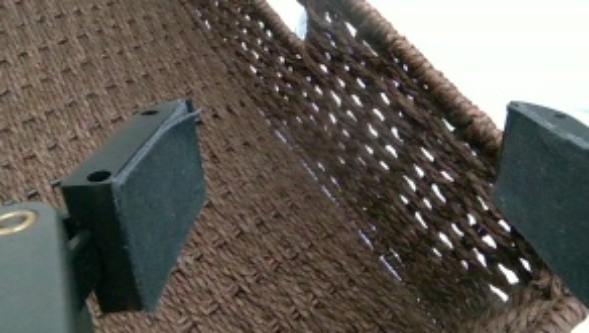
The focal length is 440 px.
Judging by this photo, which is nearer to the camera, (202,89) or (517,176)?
(517,176)

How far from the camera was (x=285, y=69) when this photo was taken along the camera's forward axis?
0.783 ft

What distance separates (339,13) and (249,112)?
11.3 cm

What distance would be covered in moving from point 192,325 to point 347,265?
8.1cm

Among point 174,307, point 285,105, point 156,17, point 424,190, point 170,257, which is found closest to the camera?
point 170,257

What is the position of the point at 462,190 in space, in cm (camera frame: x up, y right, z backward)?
(-0.9, 6.2, -15.8)

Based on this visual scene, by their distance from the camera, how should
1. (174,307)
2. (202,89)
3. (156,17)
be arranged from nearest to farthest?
(174,307)
(202,89)
(156,17)

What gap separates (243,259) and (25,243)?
16.0cm

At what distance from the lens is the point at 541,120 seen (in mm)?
92

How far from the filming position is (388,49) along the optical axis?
16.2 cm

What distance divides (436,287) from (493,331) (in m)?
0.073

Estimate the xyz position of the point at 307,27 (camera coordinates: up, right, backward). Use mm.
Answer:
(65, 6, -204)

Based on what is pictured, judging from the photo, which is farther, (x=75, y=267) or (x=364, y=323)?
(x=364, y=323)

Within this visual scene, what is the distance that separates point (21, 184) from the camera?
238 millimetres

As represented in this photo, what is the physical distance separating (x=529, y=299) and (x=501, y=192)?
5.1cm

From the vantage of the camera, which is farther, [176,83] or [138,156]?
[176,83]

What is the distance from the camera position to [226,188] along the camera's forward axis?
24.7cm

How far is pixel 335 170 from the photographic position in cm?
23.7

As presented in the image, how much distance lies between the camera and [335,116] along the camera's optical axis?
0.213m

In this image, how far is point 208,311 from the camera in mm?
210

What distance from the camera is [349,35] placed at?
0.178 m

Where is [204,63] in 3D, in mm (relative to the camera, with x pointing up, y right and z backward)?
(68, -59, -297)

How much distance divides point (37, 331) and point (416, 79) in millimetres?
137
